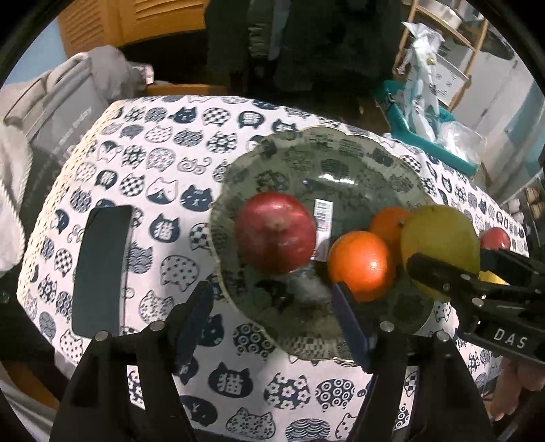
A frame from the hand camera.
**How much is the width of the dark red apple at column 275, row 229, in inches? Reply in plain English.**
The dark red apple at column 275, row 229 is approximately 2.6 in in width.

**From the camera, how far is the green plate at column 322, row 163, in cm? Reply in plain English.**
From the lens, the green plate at column 322, row 163 is about 26.2 cm away.

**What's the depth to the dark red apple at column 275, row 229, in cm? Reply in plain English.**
The camera is separated from the dark red apple at column 275, row 229 by 16.2 cm.

